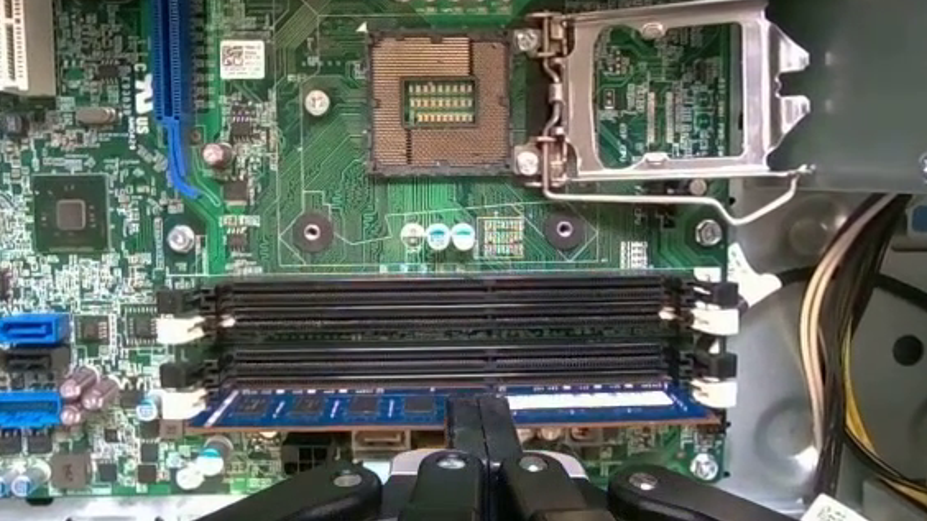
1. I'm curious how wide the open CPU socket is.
Maybe 0.040 m.
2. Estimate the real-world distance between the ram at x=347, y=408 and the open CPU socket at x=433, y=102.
0.090 m
